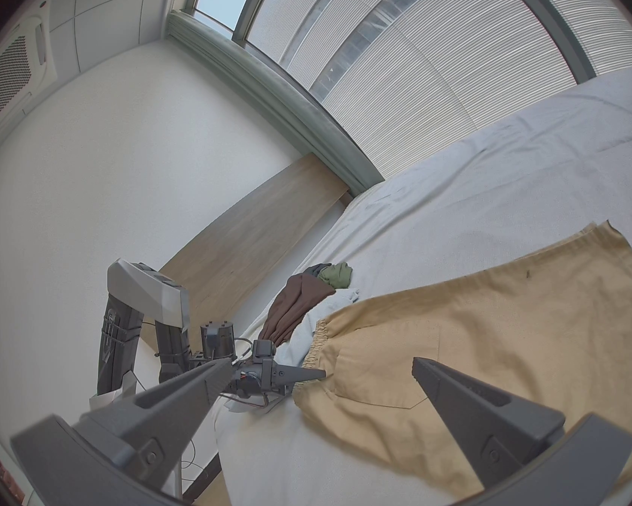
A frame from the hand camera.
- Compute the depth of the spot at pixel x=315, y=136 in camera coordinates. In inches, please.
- approximately 47.3 inches
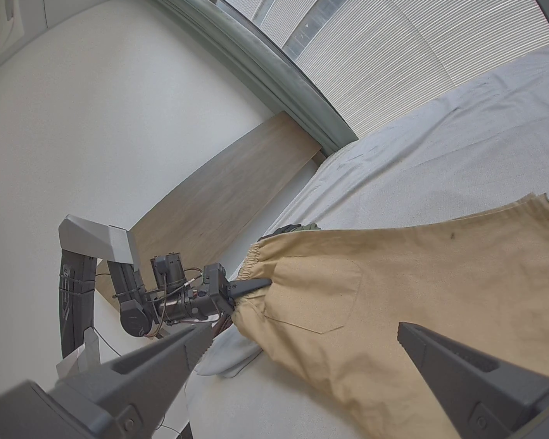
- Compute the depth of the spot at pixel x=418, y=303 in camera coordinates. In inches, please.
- approximately 6.7 inches
